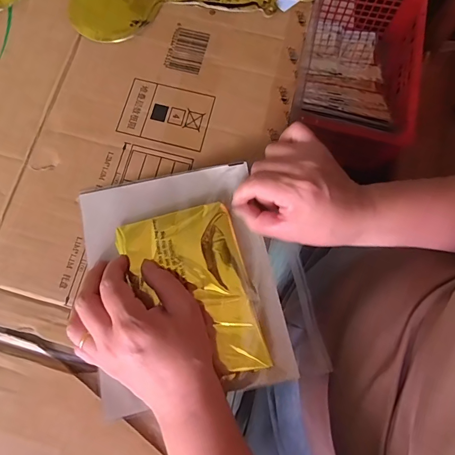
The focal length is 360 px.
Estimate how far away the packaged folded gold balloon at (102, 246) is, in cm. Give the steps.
Endpoints: (186, 171), (236, 390)
Physical span ≈ 20.2 cm
Span in the image = √((236 - 186)² + (390 - 171)²) = 225 px
Depth = focal length × physical span / span in the image = 360 × 20.2 / 225 = 32.3 cm
